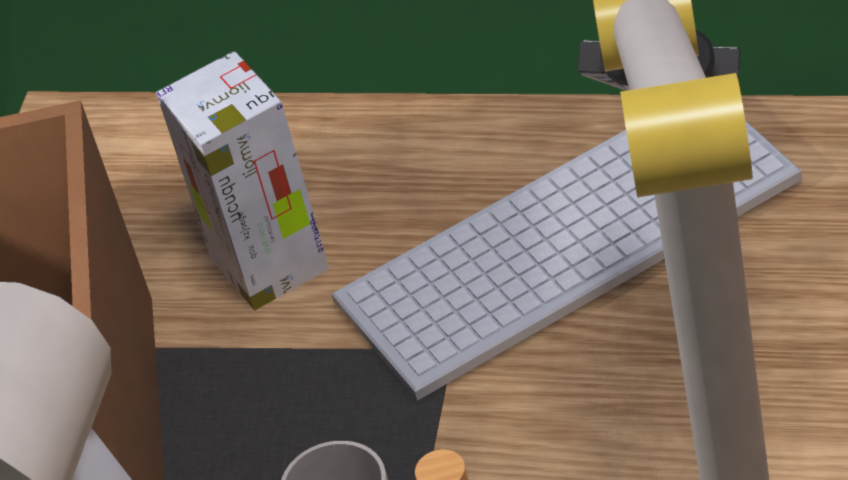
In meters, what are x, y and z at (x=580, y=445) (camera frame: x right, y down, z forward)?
(0.115, 0.151, 2.021)

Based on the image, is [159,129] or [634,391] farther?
[159,129]

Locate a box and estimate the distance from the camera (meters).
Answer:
(244, 179), 2.085 meters

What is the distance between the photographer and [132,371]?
2018 millimetres

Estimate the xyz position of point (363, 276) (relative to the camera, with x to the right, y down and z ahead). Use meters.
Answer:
(-0.047, 0.029, 2.156)

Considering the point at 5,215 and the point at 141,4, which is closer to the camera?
the point at 5,215

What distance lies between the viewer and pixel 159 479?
203.9 cm

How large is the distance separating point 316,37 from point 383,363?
5.570 feet

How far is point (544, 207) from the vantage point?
2174 millimetres

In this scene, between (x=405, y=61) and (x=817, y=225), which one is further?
(x=405, y=61)

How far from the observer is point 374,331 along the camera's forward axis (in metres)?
2.113

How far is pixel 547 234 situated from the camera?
2149 millimetres

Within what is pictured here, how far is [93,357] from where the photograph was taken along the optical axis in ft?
5.209

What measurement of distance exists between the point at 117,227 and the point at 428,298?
24.5cm

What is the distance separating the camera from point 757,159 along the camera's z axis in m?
2.166

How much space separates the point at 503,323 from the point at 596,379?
3.35 inches

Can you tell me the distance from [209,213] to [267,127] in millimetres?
108

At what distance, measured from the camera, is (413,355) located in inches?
82.10
